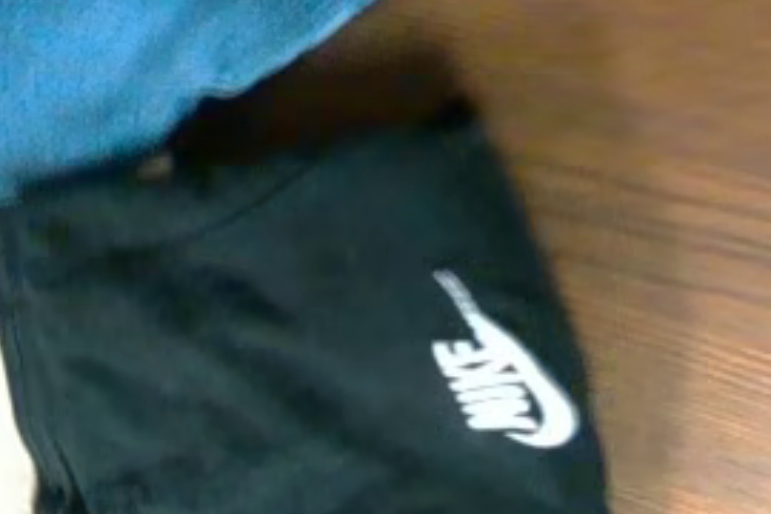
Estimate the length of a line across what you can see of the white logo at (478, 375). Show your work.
Actual span ~ 2.0 cm
Edges: (455, 396), (517, 342)
Span in pixels = sqrt((517 - 455)**2 + (396 - 342)**2) = 82 px
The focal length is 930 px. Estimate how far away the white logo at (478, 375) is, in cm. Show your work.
Depth = focal length * actual span / span in pixels = 930 * 2.0 / 82 = 22.7 cm
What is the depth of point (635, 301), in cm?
24.2
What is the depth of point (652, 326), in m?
0.243
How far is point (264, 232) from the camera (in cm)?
21.6
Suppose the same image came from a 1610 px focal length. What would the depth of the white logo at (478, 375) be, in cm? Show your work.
Depth = focal length * actual span / span in pixels = 1610 * 2.0 / 82 = 39.3 cm
